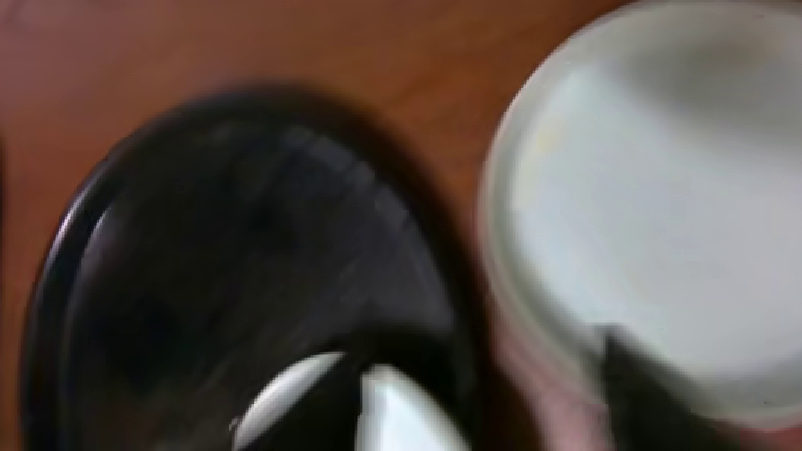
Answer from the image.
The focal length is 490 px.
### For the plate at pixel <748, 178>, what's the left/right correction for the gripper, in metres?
0.127 m right

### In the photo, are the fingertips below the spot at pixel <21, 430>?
no

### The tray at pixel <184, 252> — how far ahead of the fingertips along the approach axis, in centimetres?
22.0 cm

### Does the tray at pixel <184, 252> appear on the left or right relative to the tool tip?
left

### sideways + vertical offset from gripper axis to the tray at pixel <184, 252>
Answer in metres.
0.200 m left, then 0.111 m down

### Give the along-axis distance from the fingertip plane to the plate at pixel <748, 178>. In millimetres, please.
135 mm

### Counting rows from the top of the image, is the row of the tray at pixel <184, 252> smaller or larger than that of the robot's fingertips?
smaller

